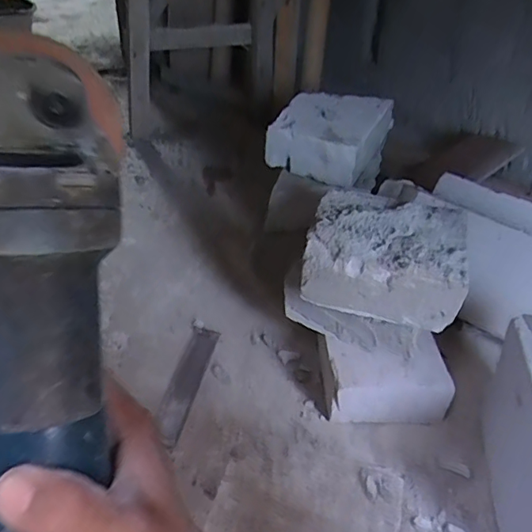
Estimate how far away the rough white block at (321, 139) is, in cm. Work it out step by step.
Opposite edges: (266, 130), (390, 129)
True size ≈ 29.4 cm
Size in pixels = √((390 - 266)² + (130 - 129)²) = 124 px
Focal length ≈ 520 px
Distance from the camera = focal length × true size / size in pixels = 520 × 29.4 / 124 = 123.3 cm
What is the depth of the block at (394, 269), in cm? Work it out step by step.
Opposite edges: (304, 251), (469, 278)
True size ≈ 27.7 cm
Size in pixels = √((469 - 304)² + (278 - 251)²) = 167 px
Distance from the camera = focal length × true size / size in pixels = 520 × 27.7 / 167 = 86.3 cm
